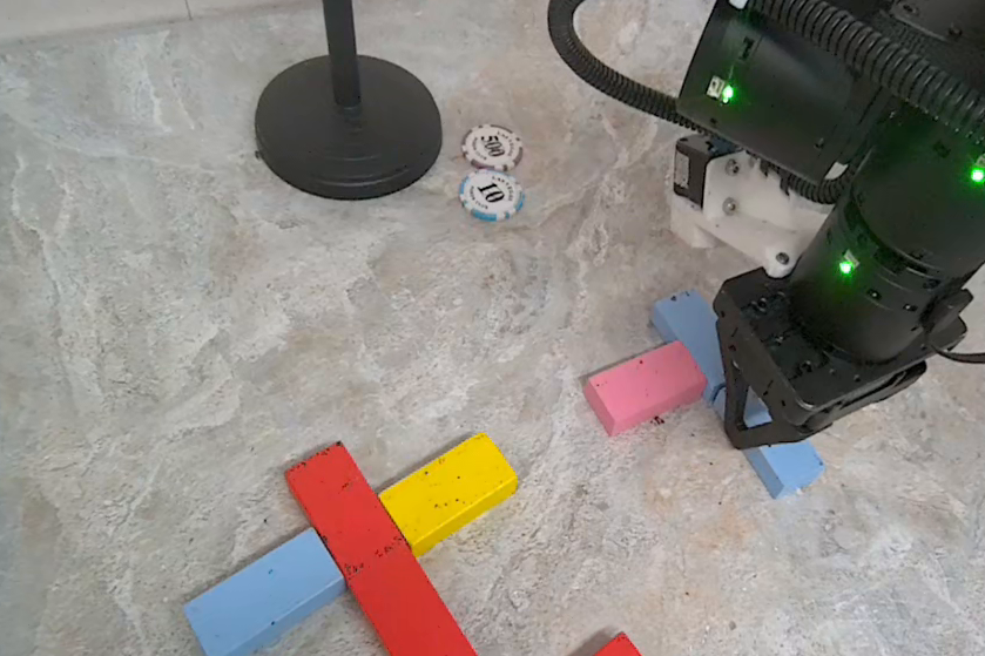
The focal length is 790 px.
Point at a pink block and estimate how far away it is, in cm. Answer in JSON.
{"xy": [658, 381], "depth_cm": 42.0}
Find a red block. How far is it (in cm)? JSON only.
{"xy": [423, 636], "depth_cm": 33.5}
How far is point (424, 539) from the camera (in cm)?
36.1
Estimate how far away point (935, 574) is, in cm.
40.2
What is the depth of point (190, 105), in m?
0.499
